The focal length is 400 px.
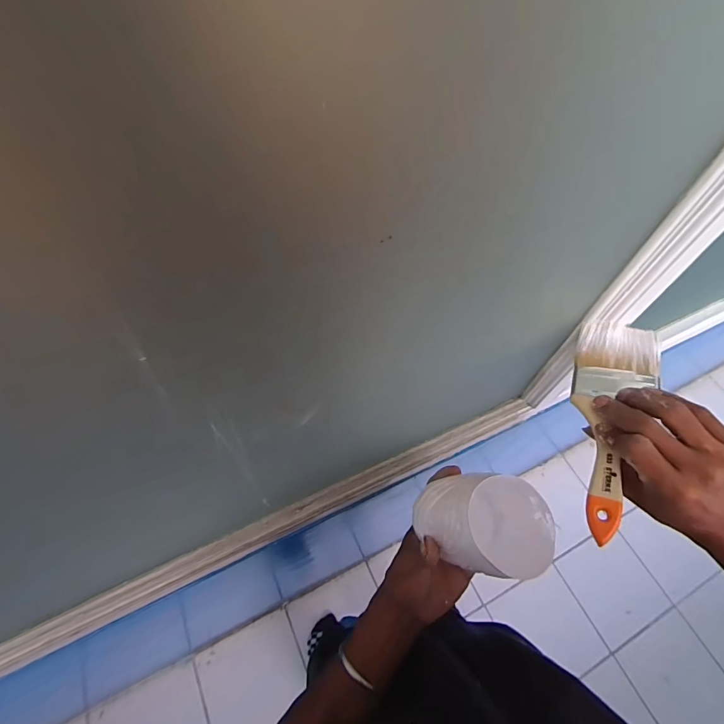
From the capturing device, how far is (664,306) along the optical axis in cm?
101.0

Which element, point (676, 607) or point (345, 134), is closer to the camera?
point (345, 134)

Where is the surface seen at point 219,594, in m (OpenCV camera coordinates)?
(-0.480, 0.781, 1.345)

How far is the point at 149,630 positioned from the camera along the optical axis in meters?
1.29

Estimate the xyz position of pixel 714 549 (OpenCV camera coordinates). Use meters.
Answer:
(0.304, 0.161, 0.344)

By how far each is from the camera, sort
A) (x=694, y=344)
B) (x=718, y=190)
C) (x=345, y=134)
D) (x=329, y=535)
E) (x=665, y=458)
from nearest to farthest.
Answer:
(x=718, y=190)
(x=665, y=458)
(x=345, y=134)
(x=329, y=535)
(x=694, y=344)

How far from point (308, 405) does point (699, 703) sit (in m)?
1.78

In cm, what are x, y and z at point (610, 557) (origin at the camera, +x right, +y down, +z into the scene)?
(94.0, 74.0, 151.7)

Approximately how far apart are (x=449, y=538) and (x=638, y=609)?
5.332 ft

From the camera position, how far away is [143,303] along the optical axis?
1.316 ft

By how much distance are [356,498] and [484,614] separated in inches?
49.51

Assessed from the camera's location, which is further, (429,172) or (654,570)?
(654,570)

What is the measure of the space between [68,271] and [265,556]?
131.9 cm

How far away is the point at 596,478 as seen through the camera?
35.1 cm

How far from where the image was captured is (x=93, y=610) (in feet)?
1.33

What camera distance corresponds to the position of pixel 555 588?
4.814 feet

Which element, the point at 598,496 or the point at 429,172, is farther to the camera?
the point at 429,172

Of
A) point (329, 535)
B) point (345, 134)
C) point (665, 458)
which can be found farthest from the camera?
point (329, 535)

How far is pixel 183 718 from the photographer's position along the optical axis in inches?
52.23

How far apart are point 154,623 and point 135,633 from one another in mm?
57

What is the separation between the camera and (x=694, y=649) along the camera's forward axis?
1419mm

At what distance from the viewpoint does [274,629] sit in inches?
55.08

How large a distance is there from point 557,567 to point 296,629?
38.45 inches
